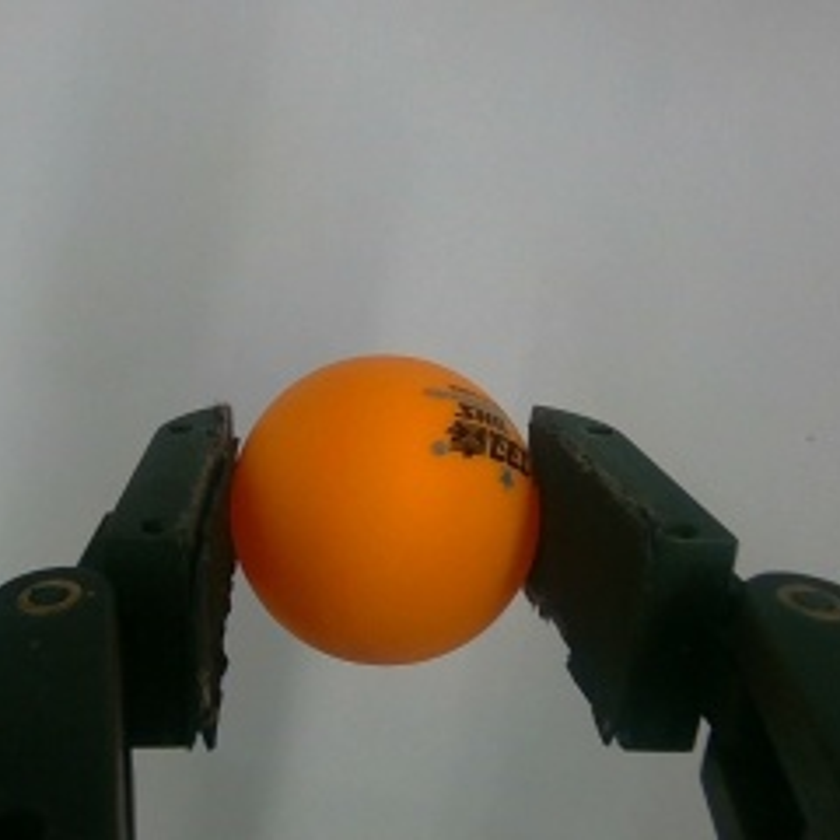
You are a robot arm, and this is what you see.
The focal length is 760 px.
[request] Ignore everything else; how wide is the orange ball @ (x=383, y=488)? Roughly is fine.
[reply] The orange ball @ (x=383, y=488): about 3 centimeters.
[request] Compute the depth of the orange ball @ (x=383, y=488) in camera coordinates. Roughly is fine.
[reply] Roughly 8 centimeters from the viewpoint.
